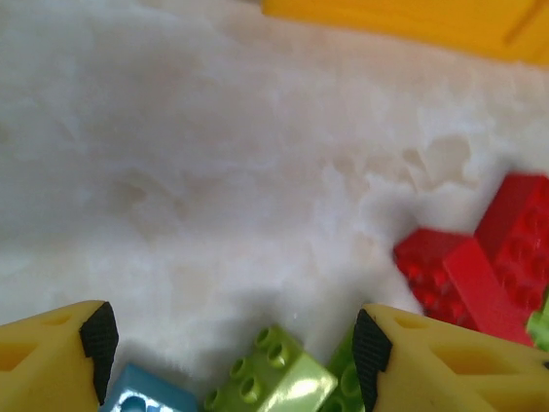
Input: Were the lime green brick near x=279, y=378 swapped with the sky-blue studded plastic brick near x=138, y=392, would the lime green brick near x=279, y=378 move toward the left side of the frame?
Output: Yes
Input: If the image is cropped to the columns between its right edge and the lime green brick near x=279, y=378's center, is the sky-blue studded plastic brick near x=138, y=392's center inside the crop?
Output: No
